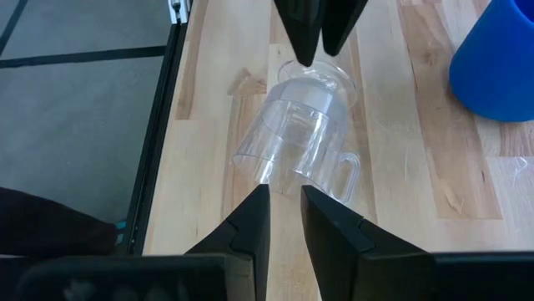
### Sideways move to line up with the handle at x=347, y=157, please. Measure in centimetres. A rough figure will do. Format: JSON Use signs: + is right.
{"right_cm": 6}

### How should the jaws travel relative to themselves to get to the blue mug at x=492, y=65 in centimetres? A rough figure will do. Format: JSON Count right and up and forward as positive.
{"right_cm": 14, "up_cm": 5, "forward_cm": 9}

### Along the tool's pointing axis, how far past the tip is the handle at x=347, y=157 in centimetres? A rough figure will do. Format: JSON
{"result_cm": 11}

